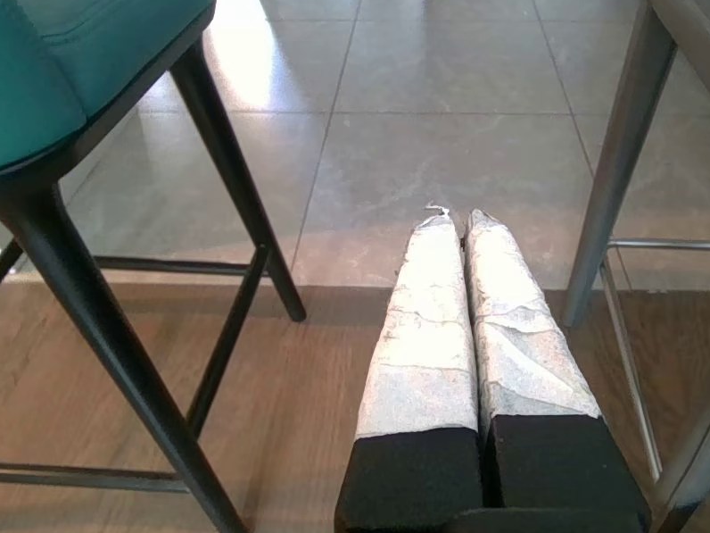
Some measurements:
Operator: Given the surface at column 579, row 47 and the surface at column 50, row 147, return the one closer to the camera.
Robot: the surface at column 50, row 147
Operator: In three-dimensional space, how far apart are the surface at column 579, row 47 and the surface at column 395, row 23?
Robot: 0.56 meters
Operator: Tell me how much more distant the surface at column 395, row 23 is than the surface at column 522, row 114.
Robot: 0.40 meters
Operator: How far apart, point to point, are the surface at column 50, row 147 and the surface at column 241, row 82?
Robot: 1.25 meters
Operator: Tell me which of the surface at column 703, row 230 and the surface at column 241, row 82 is more distant from the lens.
Robot: the surface at column 241, row 82
Operator: Find the distance between the surface at column 610, row 28 and the camera.
Robot: 1.66 meters
